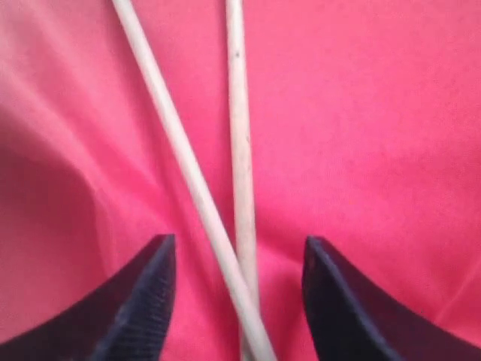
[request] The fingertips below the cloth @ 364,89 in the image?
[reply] yes
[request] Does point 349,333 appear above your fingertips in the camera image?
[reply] no
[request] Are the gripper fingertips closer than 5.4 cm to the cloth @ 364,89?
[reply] no
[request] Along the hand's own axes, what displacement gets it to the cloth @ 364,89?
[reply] right by 4.3 cm; up by 5.0 cm; forward by 3.2 cm
